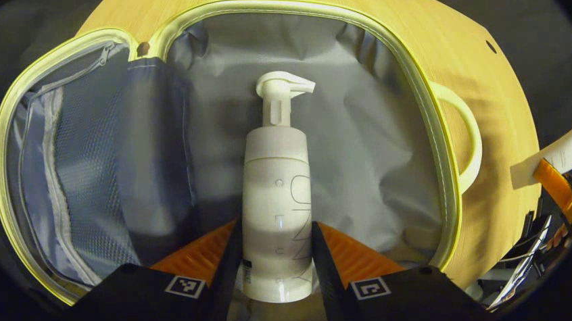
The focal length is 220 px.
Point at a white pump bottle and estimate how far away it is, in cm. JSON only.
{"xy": [276, 182], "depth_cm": 12.7}
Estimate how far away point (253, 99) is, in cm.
20.4
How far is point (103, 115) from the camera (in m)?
0.138
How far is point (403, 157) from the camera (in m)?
0.187
